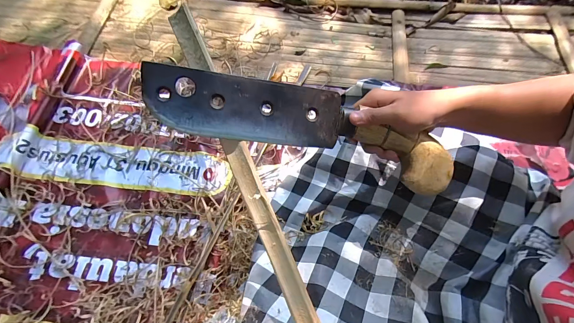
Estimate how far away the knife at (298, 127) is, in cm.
34.4
